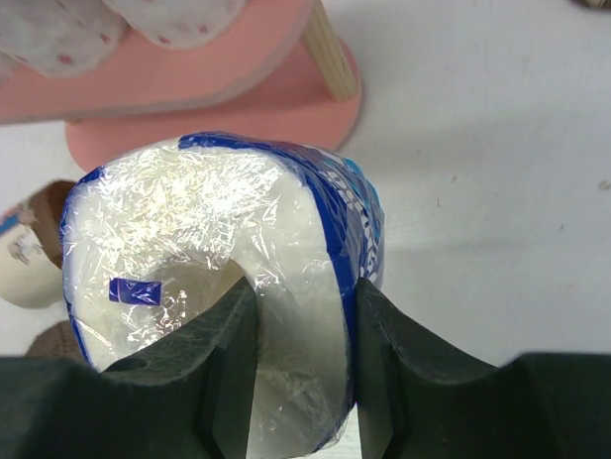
How far back from the lens is the spot at pixel [327, 129]?
A) 241 mm B) 1575 mm C) 842 mm D) 450 mm
Answer:
D
how far the spot at pixel [203, 278] from the spot at pixel [48, 62]
A) 417 mm B) 292 mm
Answer:
B
Can you tell how far the spot at pixel [489, 279] is from the camera?
A) 399 mm B) 200 mm
Answer:
A
Is it the spot at pixel [196, 328] or the spot at pixel [316, 422] that's closer to the camera?
A) the spot at pixel [196, 328] B) the spot at pixel [316, 422]
Answer:
A
In three-dimensional space, how far apart are the spot at pixel [327, 129] and the spot at pixel [489, 279]?
A) 219 mm B) 465 mm
Answer:
A
How far is the spot at pixel [48, 62] from me, looking through this camera?
A) 327 mm B) 79 mm C) 161 mm
Answer:
A
How far apart, point to point, are the spot at pixel [196, 328] and the spot at pixel [316, 422]?
A) 29 mm B) 57 mm
Answer:
B
